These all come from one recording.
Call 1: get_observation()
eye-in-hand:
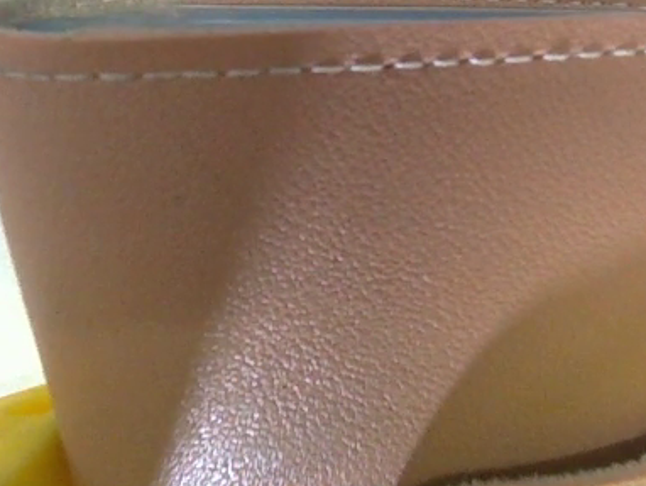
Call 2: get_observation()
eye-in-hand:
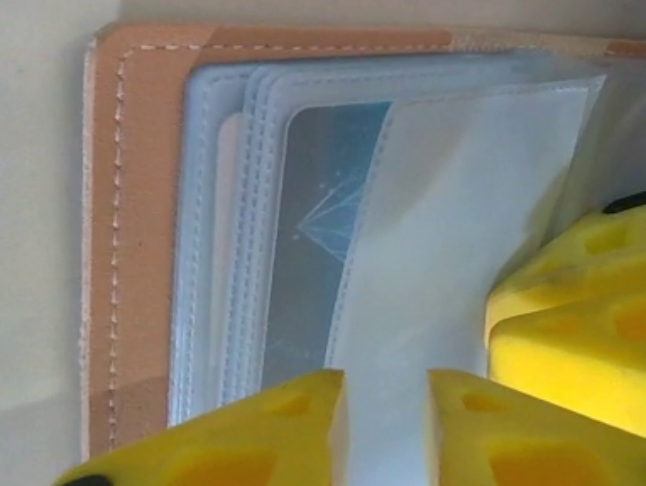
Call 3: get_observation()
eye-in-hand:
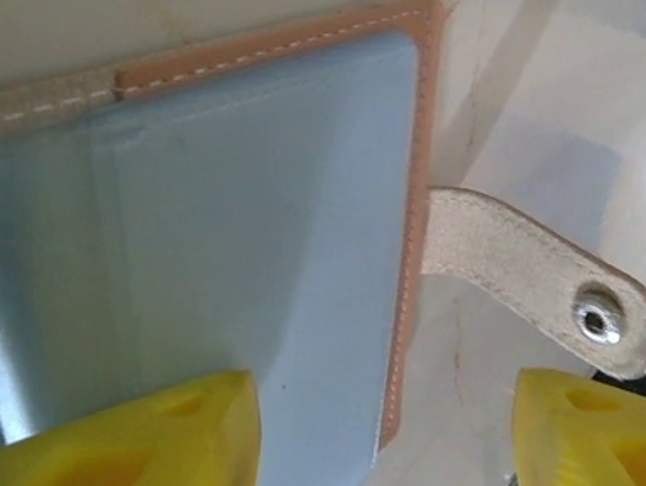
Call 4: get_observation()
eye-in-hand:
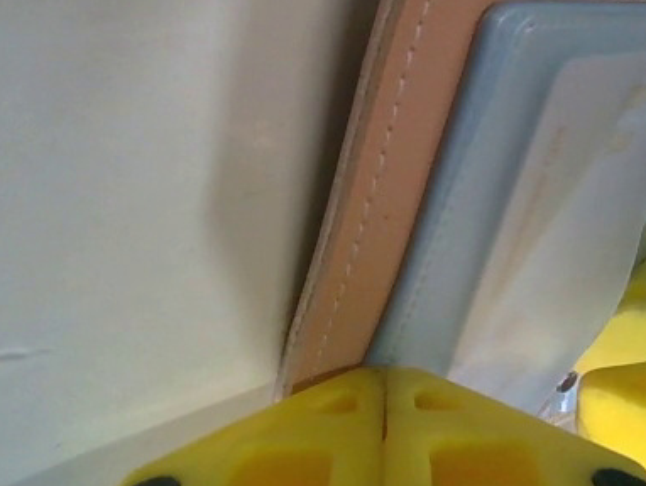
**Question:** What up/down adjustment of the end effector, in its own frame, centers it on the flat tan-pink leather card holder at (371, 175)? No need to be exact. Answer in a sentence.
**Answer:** Move 38 mm up.

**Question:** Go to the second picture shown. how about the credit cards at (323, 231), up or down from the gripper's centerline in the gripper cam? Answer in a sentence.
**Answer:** I'd say up.

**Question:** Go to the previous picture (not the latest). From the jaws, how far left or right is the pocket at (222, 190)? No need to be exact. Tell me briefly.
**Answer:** 21 mm to the left.

